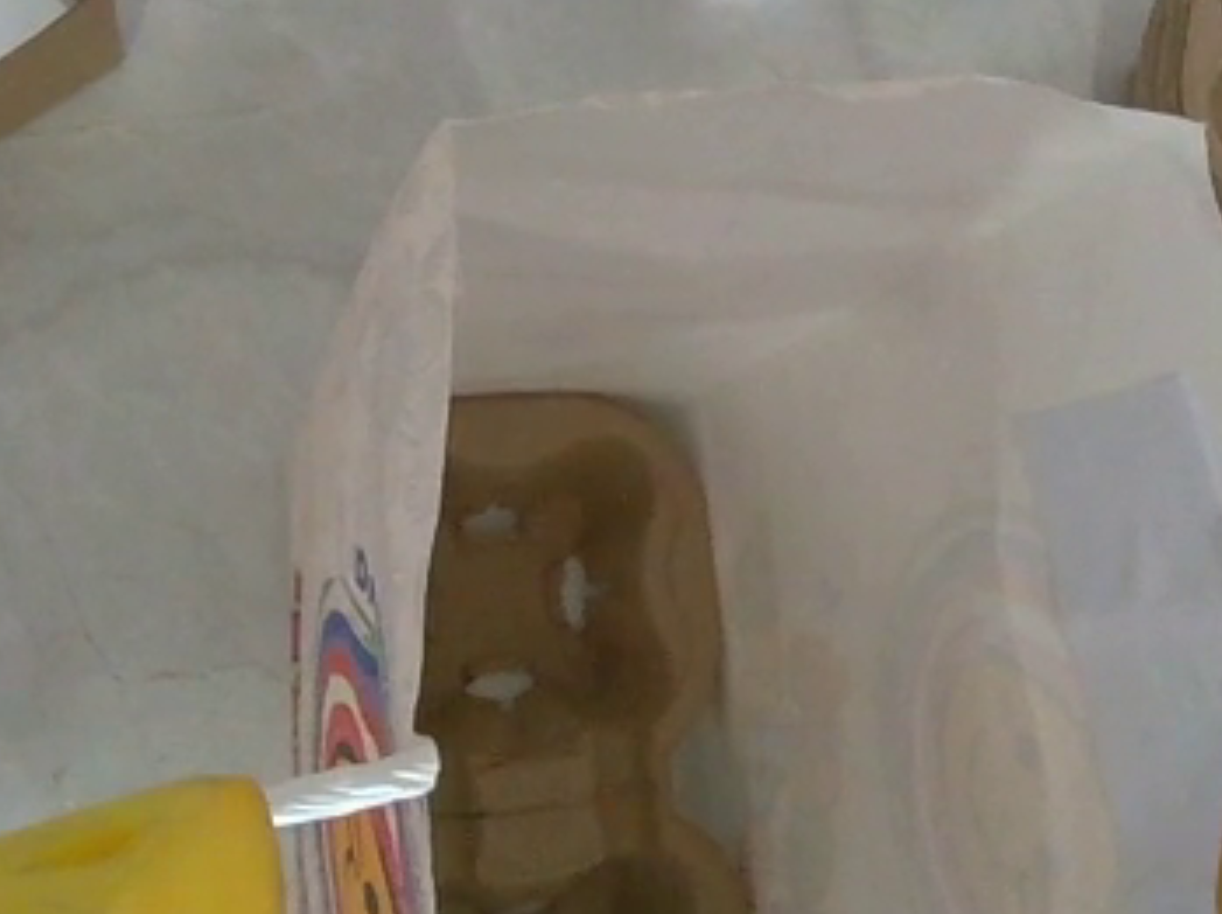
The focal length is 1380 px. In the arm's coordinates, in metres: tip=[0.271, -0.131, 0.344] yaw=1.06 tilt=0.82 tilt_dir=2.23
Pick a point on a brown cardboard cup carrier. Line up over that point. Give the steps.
Brown cardboard cup carrier: at (565, 782)
Spot straight below the gripper: (294, 763)
Error right in the picture ≈ 0.067 m
Error up in the picture ≈ -0.006 m
Picture right, in the arm's axes = (cos(yaw), sin(yaw)) = (cos(1.06), sin(1.06)) = (0.489, 0.872)
Picture up, in the arm's axes = (-sin(yaw), cos(yaw)) = (-0.872, 0.489)
Move = error right × picture right + error up × picture up = 0.067 × (0.489, 0.872) + (-0.006) × (-0.872, 0.489) = (0.038, 0.055) m
New position = tip + move = (0.271, -0.131) + (0.038, 0.055) = (0.309, -0.076) m
Distance to move = √(0.038² + 0.055²) = 0.067 m
Already lined up (within 0.02 m)? 0.067 ≥ 0.02, so no
